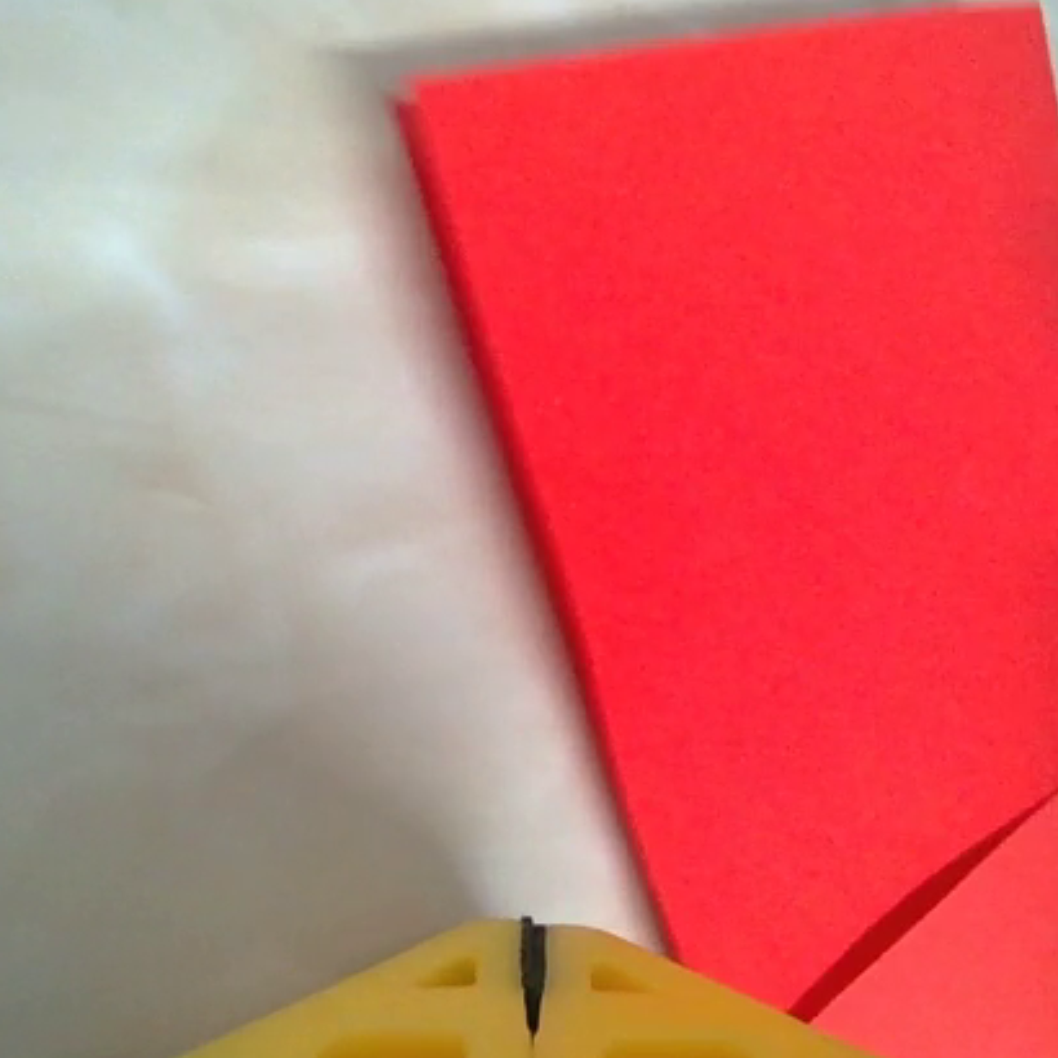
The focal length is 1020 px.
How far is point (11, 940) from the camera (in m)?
0.08
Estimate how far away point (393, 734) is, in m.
0.10
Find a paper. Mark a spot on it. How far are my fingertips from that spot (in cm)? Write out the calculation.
Where the fingertips would meet: pixel (536, 980), depth ≈ 9.4 cm
Paper: pixel (803, 447), depth ≈ 12.0 cm
Ahead = object depth - fingertip depth = 12.0 - 9.4 = 2.6 cm
Right of the fingertips ≈ 3.2 cm
Down from the fingertips ≈ -5.3 cm
Distance = sqrt(ahead^2 + right^2 + down^2) = sqrt(2.6^2 + 3.2^2 + (-5.3)^2) = 6.7 cm
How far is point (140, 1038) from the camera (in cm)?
8.3
